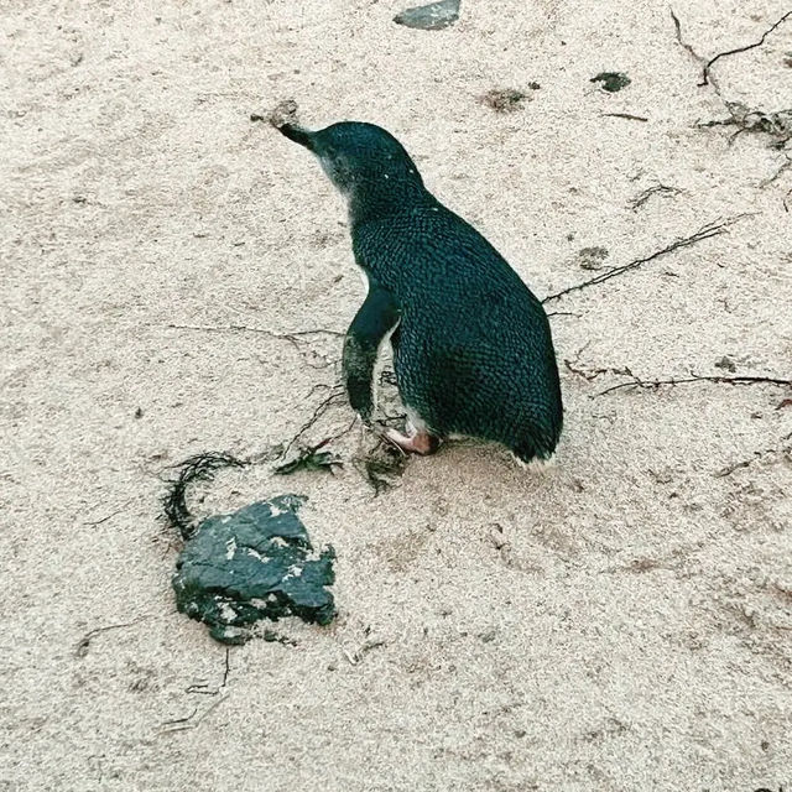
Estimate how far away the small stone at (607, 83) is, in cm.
357.4
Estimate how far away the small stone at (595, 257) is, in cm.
295.7
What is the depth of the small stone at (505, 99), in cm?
356.4
